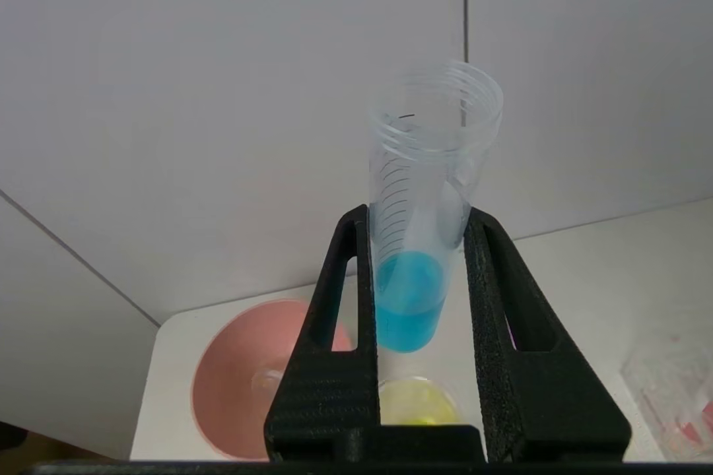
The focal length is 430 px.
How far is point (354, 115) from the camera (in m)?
0.35
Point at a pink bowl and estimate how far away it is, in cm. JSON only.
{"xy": [248, 350], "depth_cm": 43.9}
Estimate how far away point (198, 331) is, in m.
0.52
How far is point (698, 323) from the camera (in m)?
0.42
